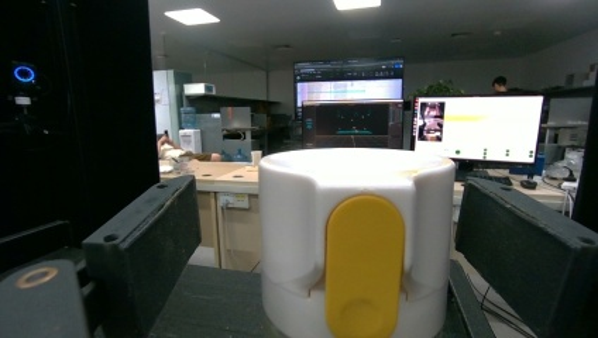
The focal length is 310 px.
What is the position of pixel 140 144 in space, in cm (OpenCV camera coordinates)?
(-61.4, -10.1, 119.1)

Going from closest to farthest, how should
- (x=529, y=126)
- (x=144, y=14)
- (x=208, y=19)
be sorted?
1. (x=144, y=14)
2. (x=529, y=126)
3. (x=208, y=19)

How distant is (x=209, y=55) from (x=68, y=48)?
4520 millimetres

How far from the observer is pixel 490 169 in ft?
5.432

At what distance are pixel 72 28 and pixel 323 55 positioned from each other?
463.6 centimetres

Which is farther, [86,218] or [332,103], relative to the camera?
[332,103]

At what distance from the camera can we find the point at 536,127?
149.6 centimetres

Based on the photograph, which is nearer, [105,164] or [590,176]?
[590,176]

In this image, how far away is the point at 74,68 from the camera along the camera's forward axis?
1060 mm

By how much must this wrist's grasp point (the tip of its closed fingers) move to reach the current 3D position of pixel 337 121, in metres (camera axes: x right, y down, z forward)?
(0.232, -0.300, 1.733)

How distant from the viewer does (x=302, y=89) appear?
157.11 inches

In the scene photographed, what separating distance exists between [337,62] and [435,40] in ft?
5.768

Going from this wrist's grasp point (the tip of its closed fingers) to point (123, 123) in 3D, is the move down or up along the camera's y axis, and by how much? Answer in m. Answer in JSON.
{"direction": "up", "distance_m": 0.187}

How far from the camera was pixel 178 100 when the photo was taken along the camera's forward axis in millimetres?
4330

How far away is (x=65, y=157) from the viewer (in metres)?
1.092

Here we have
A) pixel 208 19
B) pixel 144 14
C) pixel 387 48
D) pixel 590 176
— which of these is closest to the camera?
pixel 590 176

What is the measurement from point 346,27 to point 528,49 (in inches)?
122.81

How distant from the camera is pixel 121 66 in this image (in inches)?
44.39

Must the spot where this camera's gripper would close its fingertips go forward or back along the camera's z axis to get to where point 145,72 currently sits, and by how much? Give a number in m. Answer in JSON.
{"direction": "forward", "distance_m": 1.046}

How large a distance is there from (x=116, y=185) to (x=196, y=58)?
4391mm

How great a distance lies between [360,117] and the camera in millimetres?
1826

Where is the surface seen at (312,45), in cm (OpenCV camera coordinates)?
(23.0, -196.2, 481.1)

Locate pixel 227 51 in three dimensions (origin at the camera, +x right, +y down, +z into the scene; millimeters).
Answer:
(-1175, -1998, 5129)

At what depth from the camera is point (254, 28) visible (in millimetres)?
4198

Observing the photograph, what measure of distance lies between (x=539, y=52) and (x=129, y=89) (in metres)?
6.113

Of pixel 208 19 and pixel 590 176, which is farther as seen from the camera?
pixel 208 19

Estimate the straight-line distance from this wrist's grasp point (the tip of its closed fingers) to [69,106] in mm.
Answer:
1255
